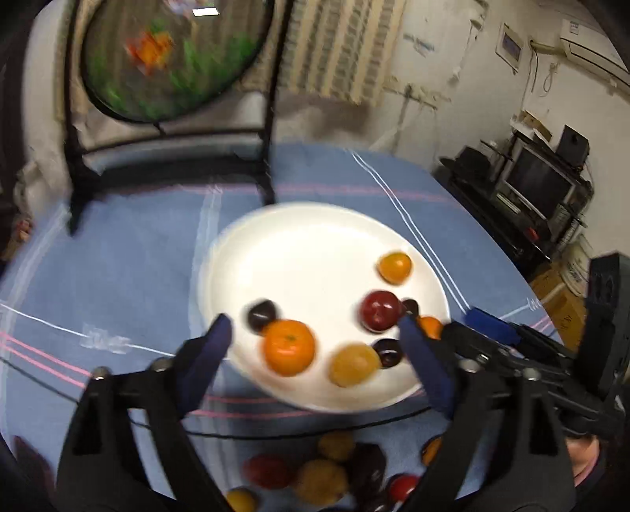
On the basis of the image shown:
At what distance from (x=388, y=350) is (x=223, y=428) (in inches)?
5.92

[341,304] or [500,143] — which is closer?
[341,304]

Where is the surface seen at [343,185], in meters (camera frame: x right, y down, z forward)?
(0.052, -0.116, 0.425)

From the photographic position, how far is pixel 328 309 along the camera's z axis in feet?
0.79

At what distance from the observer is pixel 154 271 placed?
0.743ft

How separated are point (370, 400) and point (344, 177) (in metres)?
0.39

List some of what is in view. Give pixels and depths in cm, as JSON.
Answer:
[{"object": "yellow fruit", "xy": [352, 364], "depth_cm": 16.3}, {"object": "black stand", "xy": [172, 175], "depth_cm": 32.2}, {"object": "white plate", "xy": [299, 244], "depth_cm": 29.3}]

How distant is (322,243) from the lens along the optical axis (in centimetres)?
30.2

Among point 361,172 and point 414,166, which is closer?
point 361,172

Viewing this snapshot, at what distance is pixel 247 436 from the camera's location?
0.454 ft

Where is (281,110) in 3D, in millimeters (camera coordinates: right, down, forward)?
(-137, -577, 875)

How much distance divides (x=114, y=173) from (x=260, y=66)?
0.72 meters

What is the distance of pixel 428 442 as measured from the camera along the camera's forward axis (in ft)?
0.48

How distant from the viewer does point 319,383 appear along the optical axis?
17.7cm

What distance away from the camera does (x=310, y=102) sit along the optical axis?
0.88 m

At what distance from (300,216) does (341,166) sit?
22.9 cm

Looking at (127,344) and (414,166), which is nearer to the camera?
(127,344)

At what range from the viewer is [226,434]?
136mm
